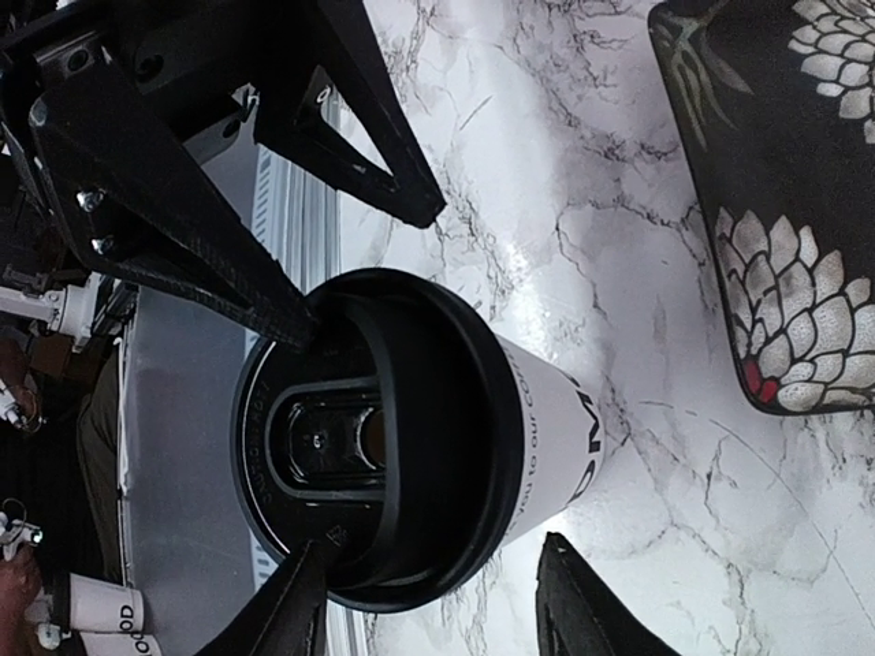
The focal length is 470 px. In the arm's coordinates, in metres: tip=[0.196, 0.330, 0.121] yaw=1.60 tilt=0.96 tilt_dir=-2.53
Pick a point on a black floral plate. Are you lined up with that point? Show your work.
Black floral plate: pixel (770, 78)
Where the gripper would land if lowered straight down: (431, 563)
Error right in the image ≈ 0.115 m
Error up in the image ≈ 0.165 m
Image right, in the arm's axes = (cos(yaw), sin(yaw)) = (cos(1.60), sin(1.60)) = (-0.029, 1.000)
Image up, in the arm's axes = (-sin(yaw), cos(yaw)) = (-1.000, -0.029)
Move = error right × image right + error up × image up = 0.115 × (-0.029, 1.000) + 0.165 × (-1.000, -0.029) = (-0.168, 0.110) m
Goal = tip + move = (0.196, 0.330) + (-0.168, 0.110) = (0.028, 0.440) m
Length of the move = √((-0.168)² + 0.110²) = 0.201 m
Lined up (within 0.02 m)? 0.201 ≥ 0.02, so no
